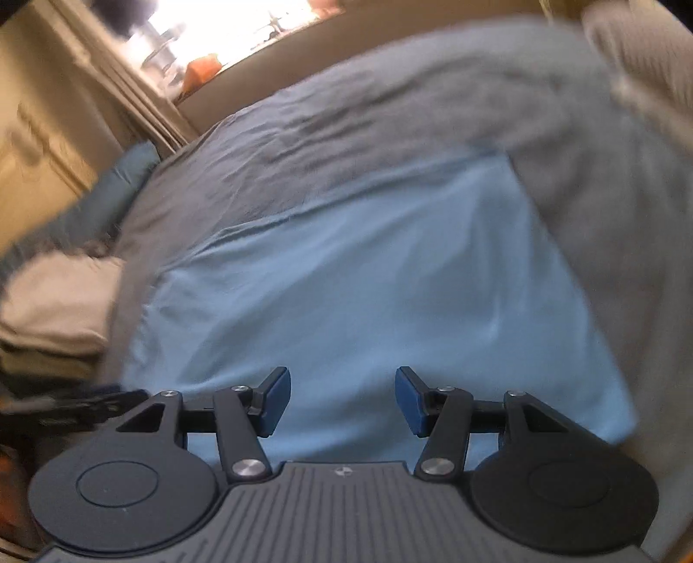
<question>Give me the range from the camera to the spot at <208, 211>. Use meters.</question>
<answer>0.510</answer>
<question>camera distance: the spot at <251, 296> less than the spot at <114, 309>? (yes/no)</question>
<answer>yes</answer>
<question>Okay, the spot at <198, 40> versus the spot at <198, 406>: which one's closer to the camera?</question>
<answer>spot at <198, 406></answer>
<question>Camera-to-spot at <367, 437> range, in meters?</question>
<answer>0.197</answer>
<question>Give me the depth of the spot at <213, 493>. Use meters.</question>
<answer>0.047</answer>
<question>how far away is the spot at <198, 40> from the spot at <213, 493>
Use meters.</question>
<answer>2.566</answer>
